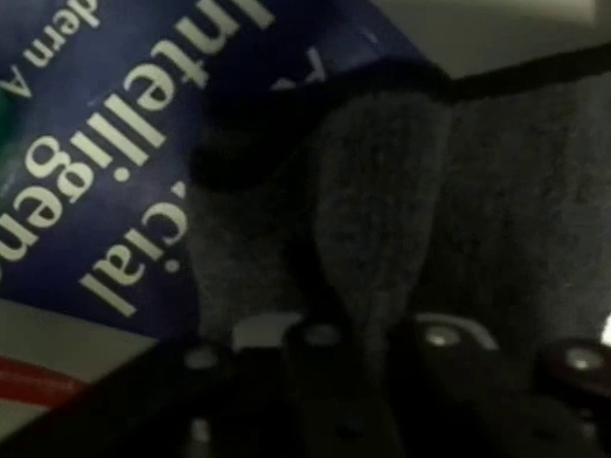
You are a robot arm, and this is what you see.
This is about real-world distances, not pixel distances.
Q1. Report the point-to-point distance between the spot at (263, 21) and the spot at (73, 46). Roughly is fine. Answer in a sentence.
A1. My estimate is 4 cm.

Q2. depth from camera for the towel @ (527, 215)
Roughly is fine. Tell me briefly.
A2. Roughly 17 cm.

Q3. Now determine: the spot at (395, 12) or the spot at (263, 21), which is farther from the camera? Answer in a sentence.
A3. The spot at (395, 12) is farther.

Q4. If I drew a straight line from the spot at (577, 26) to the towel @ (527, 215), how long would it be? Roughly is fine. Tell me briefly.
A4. roughly 10 cm

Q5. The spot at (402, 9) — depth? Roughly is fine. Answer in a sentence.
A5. It's about 24 cm away.

